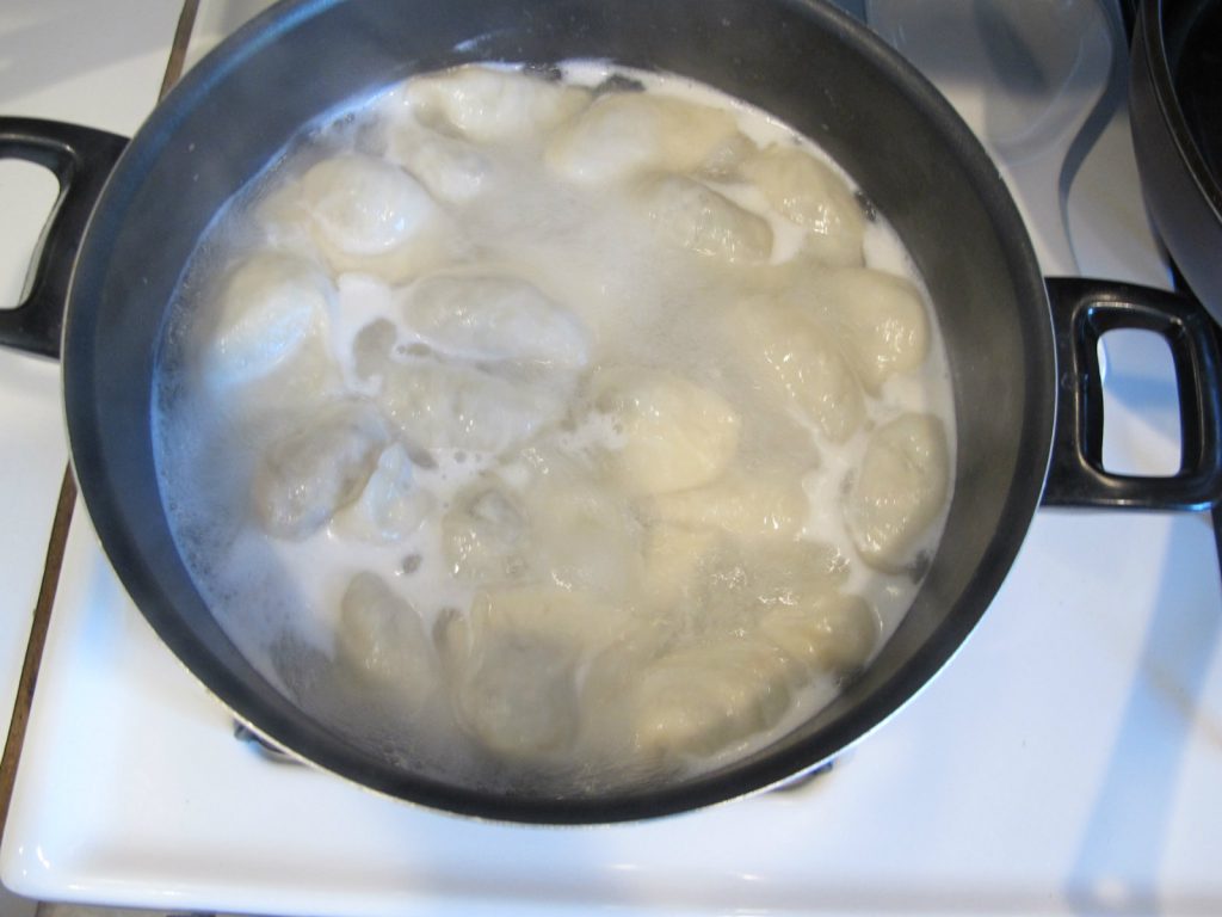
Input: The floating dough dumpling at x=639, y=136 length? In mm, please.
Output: 65mm
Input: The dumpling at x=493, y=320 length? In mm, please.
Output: 61mm
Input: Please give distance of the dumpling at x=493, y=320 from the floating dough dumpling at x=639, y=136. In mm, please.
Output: 86mm
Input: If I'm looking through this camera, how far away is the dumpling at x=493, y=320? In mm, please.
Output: 455mm
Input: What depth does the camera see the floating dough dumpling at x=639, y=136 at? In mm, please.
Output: 484mm
